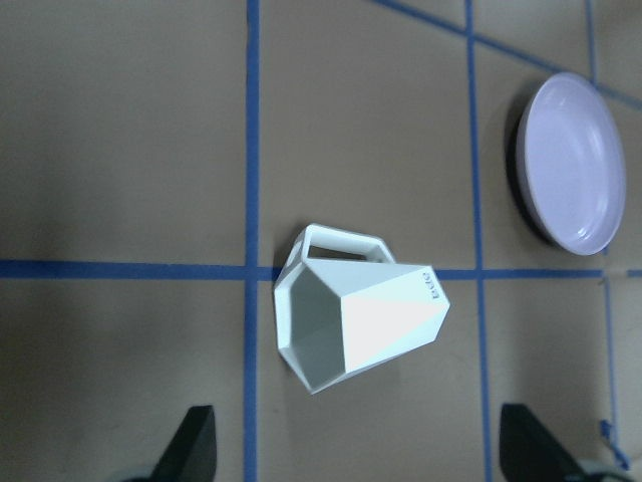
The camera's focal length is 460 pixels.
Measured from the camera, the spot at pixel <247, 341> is 0.314 m away.
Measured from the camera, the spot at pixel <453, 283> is 0.429 m away.
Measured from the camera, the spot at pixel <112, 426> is 0.265 m away.
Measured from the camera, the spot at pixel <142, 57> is 0.292 m away.
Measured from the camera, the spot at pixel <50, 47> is 0.264 m away.
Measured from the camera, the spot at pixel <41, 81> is 0.260 m away.
